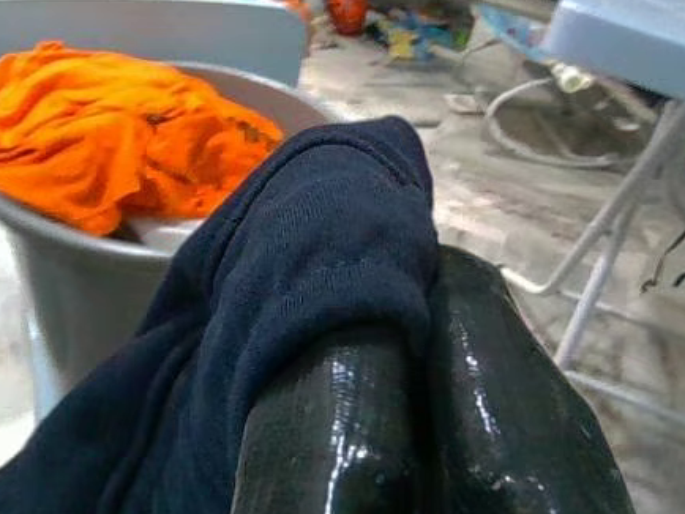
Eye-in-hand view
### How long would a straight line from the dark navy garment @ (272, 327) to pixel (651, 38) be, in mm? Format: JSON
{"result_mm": 518}

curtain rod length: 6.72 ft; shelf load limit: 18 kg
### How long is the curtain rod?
The curtain rod is 6.72 ft long.

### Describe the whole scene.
A gripper with two shiny black fingers holds a dark navy piece of fabric. Behind it is a grey bin with bright orange fabric inside. A table with pale metal legs stands on the right, and assorted items lie on the floor in the background.

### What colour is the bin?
The bin is grey.

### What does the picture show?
It shows a black gripper holding cloth beside an open bin, with a folding-style table nearby.

